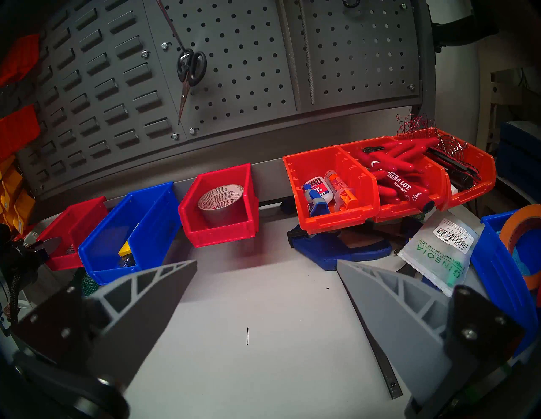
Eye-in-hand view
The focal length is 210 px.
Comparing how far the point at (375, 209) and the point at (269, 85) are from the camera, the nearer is the point at (375, 209).
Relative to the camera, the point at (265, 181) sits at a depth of 40 cm.
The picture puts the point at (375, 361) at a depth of 21 cm.
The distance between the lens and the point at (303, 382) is 21 cm.
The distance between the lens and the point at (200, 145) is 39 cm.
